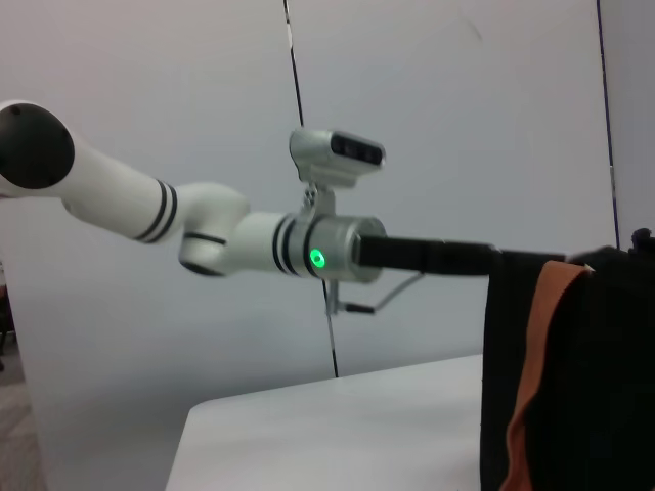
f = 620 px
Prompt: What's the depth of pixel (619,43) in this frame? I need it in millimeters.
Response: 820

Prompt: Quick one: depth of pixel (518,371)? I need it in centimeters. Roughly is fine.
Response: 36

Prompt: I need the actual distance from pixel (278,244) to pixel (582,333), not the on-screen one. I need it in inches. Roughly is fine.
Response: 11

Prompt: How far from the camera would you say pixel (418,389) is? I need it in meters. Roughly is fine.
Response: 0.74

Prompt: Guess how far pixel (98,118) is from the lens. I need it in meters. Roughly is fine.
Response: 0.77

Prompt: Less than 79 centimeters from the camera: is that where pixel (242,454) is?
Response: Yes

